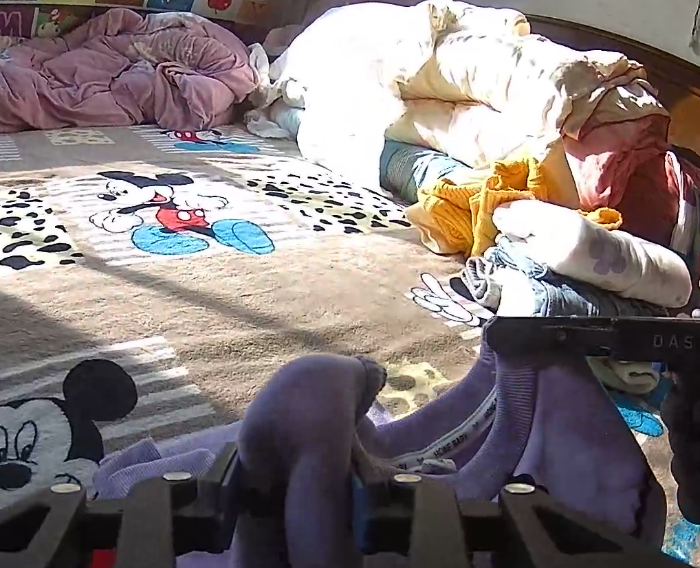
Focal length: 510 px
distance from camera to the point at (665,194):
816 millimeters
the bed seen at (221,292) depth (from camera):
514 millimeters
Euclidean distance the bed seen at (221,292) to the point at (558,9):
1407 millimeters
the point at (232,262) or the point at (179,411) farther away:
the point at (232,262)
